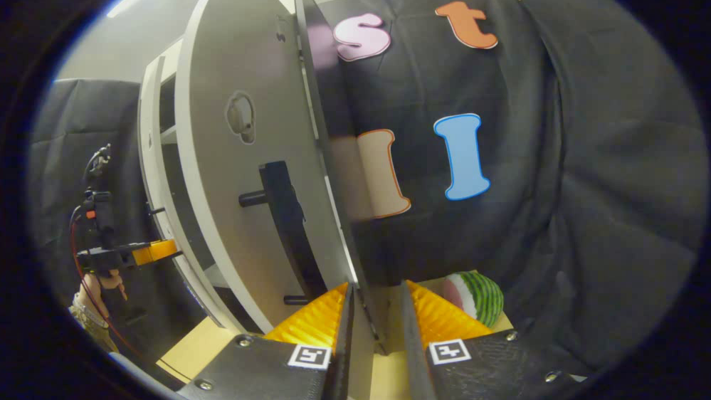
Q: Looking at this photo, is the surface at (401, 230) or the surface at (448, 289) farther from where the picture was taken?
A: the surface at (401, 230)
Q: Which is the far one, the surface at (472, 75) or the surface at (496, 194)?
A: the surface at (496, 194)
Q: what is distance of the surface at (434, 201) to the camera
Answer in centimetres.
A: about 60.3cm
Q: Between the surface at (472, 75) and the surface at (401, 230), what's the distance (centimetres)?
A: about 52.6cm
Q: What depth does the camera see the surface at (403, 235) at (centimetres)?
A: about 64.9cm
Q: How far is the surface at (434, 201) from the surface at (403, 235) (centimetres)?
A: about 14.2cm
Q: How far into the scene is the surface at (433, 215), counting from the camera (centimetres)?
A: about 61.7cm
